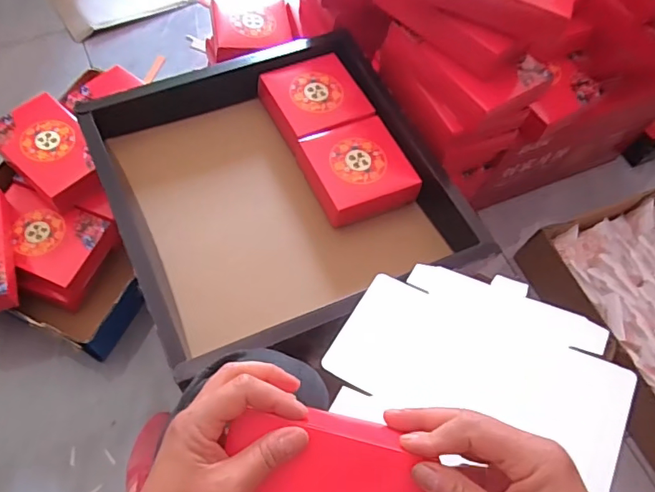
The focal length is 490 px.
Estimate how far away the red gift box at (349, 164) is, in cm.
70.1
